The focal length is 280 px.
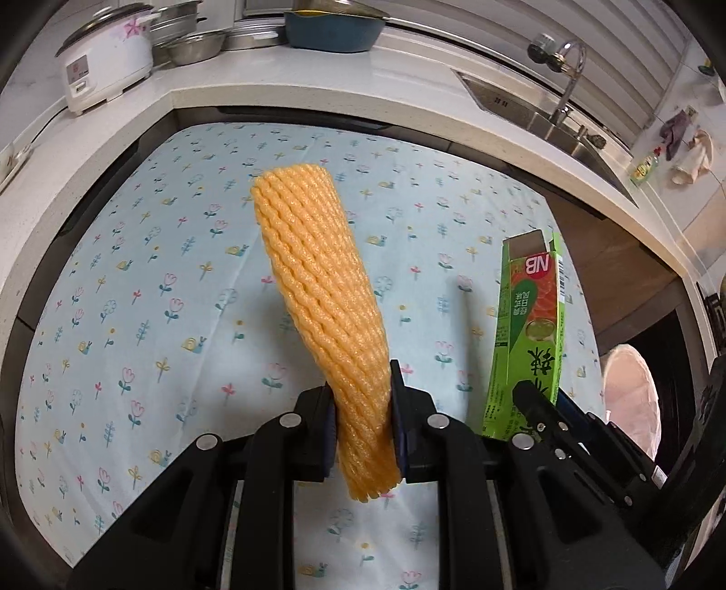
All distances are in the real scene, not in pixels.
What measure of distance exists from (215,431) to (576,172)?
0.665 meters

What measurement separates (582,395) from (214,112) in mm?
670

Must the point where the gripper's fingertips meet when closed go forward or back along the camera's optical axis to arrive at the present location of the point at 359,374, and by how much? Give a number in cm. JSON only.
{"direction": "back", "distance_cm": 3.8}

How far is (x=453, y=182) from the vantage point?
0.360 metres

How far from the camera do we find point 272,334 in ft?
0.687

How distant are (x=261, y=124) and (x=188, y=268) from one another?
300mm

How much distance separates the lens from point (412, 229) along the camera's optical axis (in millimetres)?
292

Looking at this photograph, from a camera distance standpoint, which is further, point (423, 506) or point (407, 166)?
point (407, 166)

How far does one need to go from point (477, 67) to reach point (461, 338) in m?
0.919

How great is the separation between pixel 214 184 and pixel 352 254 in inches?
11.09

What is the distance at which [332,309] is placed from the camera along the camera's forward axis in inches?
3.69

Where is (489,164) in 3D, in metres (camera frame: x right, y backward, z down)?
(0.216, -0.411, -0.225)

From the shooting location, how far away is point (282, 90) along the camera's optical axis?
331 mm

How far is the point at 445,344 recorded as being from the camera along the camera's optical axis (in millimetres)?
229

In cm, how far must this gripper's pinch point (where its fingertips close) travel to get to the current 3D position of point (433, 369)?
10.5

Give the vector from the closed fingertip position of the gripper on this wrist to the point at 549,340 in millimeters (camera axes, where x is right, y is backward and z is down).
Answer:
(106, -2, -9)

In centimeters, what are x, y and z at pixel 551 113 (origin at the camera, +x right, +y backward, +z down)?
(68.0, -68.3, -66.0)

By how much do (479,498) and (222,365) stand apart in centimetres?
19.6

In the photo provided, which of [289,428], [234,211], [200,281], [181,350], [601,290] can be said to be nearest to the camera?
[289,428]

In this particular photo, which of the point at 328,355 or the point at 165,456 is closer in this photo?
the point at 328,355

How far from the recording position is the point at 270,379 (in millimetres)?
192

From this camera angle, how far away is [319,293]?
0.093 metres

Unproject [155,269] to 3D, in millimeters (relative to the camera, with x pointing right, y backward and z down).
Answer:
(-204, -218, -25)

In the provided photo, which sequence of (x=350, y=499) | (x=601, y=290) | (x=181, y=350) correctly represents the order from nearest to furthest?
(x=350, y=499)
(x=181, y=350)
(x=601, y=290)

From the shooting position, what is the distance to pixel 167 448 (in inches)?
5.76

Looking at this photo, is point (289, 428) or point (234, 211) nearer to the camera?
point (289, 428)

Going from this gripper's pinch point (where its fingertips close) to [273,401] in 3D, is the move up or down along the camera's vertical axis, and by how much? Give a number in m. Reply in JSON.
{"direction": "down", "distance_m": 0.042}
